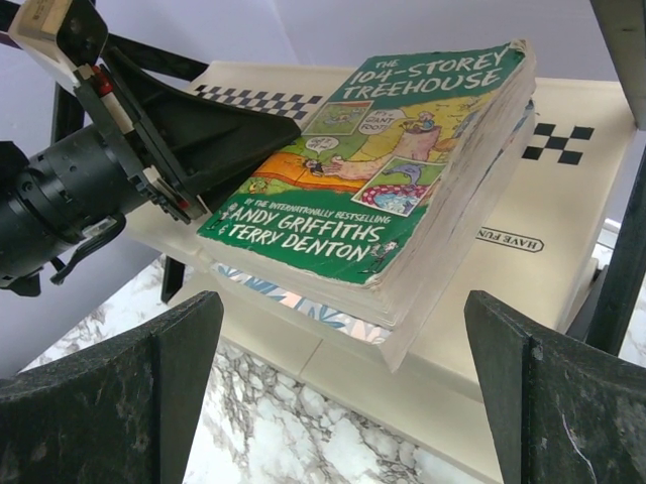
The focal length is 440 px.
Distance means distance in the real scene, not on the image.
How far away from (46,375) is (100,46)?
288 millimetres

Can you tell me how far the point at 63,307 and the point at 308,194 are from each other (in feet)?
2.03

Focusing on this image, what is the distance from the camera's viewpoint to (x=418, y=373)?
0.22m

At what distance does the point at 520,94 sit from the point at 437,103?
0.05 metres

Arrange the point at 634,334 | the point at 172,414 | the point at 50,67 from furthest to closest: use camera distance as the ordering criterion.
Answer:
the point at 634,334 → the point at 50,67 → the point at 172,414

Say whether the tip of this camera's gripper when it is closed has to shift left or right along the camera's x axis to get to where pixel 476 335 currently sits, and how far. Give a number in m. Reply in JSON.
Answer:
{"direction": "right", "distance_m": 0.042}

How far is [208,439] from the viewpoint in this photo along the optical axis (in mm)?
486

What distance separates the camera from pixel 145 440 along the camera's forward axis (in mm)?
98

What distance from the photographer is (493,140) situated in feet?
0.79

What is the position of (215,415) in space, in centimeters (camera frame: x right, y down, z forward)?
(-12.0, 19.6, 50.1)

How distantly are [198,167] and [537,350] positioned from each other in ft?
0.76

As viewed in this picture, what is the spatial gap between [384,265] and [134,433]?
114 mm

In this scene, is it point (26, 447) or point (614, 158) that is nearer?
point (26, 447)

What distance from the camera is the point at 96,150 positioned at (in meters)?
0.27

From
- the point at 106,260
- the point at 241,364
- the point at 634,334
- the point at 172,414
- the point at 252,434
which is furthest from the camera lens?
the point at 106,260

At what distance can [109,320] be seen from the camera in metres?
0.67

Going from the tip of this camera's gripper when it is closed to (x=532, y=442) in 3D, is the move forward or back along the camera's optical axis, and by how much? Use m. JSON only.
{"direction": "back", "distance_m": 0.059}

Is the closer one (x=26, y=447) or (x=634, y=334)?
(x=26, y=447)

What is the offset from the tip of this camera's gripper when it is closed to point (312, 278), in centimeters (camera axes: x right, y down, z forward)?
(-1.1, -0.2, 5.3)

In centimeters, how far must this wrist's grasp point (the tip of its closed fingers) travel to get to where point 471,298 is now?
4.4

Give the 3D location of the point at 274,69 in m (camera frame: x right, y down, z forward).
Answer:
(-0.053, -0.189, 0.483)

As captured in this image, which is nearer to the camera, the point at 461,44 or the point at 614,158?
the point at 614,158

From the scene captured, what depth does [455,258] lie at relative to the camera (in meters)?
0.23

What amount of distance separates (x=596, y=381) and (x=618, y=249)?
12.6 cm

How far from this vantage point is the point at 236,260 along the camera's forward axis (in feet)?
0.82

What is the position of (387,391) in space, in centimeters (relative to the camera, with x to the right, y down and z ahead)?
(6.2, 14.5, 41.7)

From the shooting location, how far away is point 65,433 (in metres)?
0.07
